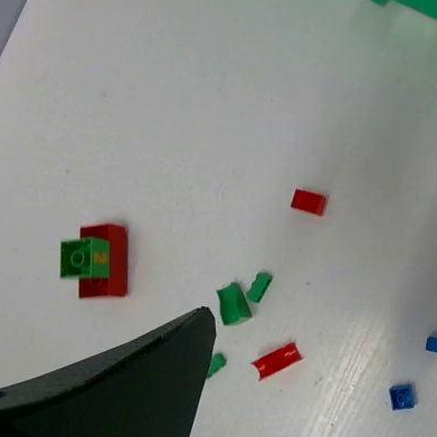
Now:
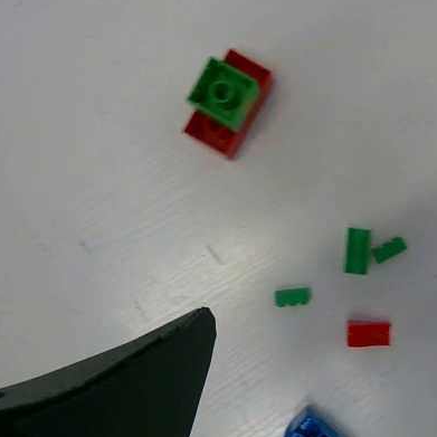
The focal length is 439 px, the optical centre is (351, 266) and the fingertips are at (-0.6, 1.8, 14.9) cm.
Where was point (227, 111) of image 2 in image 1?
[88, 267]
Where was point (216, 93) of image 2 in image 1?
[75, 261]
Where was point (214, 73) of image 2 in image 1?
[68, 250]
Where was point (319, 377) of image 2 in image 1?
[265, 417]
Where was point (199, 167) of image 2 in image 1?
[105, 311]
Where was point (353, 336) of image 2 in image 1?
[268, 367]
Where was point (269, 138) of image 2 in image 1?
[142, 265]
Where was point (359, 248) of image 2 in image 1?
[234, 300]
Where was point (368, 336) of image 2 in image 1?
[280, 362]
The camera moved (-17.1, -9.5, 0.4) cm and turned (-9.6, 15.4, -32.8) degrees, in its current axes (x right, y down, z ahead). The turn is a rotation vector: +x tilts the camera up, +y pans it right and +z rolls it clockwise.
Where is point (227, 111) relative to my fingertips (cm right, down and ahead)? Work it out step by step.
Same point in image 1: (88, 267)
Lens distortion: small
With the camera's turn undone = (88, 267) rotated by (9.6, -15.4, 32.8) degrees = (-39, -37)
Parallax in x = -39 - 227 = -266 px
Pixels from centre = -39 - 351 = -390 px
Depth = (focal length * move right - pixels from centre * move ahead) / parallax = (439 * (-17.1) - (-390) * 0.4) / (-266) = (-7506.9 - (-156)) / (-266) = -7350.9 / (-266) = 27.6 cm
Right of the camera ~ -7.9 cm
Down from the camera ~ -9.9 cm
Offset = (right, down, depth) - fingertips = (-7.9, -9.9, 27.6) - (-0.6, 1.8, 14.9) = (-7.3, -11.7, 12.7) cm
Would closing now pinch that exact spot? no
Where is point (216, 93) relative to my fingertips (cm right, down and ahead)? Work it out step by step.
Same point in image 1: (75, 261)
Lens distortion: small
With the camera's turn undone = (75, 261) rotated by (9.6, -15.4, 32.8) degrees = (-54, -56)
Parallax in x = -54 - 216 = -270 px
Pixels from centre = -54 - 351 = -405 px
Depth = (focal length * move right - pixels from centre * move ahead) / parallax = (439 * (-17.1) - (-405) * 0.4) / (-270) = (-7506.9 - (-162)) / (-270) = -7344.9 / (-270) = 27.2 cm
Right of the camera ~ -8.5 cm
Down from the camera ~ -10.8 cm
Offset = (right, down, depth) - fingertips = (-8.5, -10.8, 27.2) - (-0.6, 1.8, 14.9) = (-7.9, -12.6, 12.3) cm
Would closing now pinch that exact spot? no
